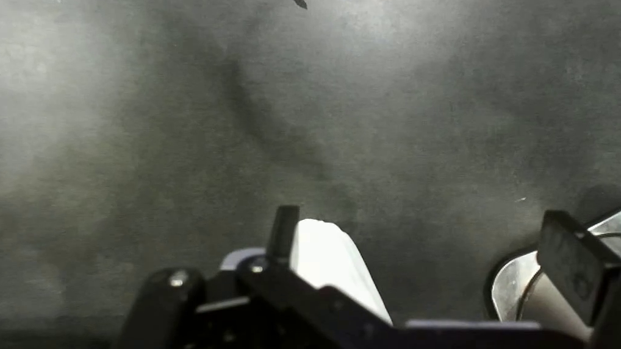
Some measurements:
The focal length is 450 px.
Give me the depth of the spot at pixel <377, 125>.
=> Around 34.0 cm.
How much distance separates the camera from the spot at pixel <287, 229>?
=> Around 13.7 cm.
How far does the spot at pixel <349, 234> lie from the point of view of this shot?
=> Around 35.8 cm.
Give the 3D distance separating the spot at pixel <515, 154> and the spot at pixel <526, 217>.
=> Around 5.7 cm.
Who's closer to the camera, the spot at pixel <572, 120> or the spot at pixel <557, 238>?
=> The spot at pixel <557, 238>.
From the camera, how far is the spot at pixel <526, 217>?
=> Around 36.8 cm.
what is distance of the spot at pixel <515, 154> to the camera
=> Around 35.4 cm.
